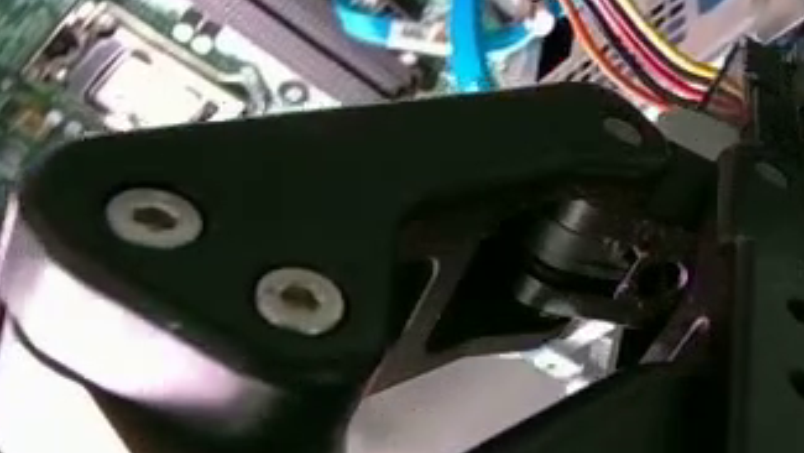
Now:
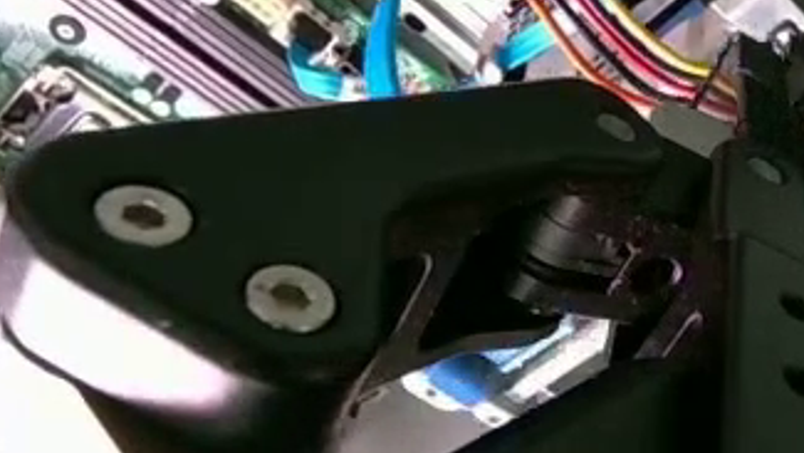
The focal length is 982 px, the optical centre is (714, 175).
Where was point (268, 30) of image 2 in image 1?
out of view
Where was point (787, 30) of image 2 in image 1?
out of view
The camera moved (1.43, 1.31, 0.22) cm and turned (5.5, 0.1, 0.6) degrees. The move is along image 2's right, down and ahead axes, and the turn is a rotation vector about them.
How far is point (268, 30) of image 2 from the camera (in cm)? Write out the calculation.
Match in image 1: out of view, so can't triangulate
Depth ~ 34.1 cm
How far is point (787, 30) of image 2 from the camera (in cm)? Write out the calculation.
Match in image 1: out of view, so can't triangulate
Depth ~ 17.9 cm
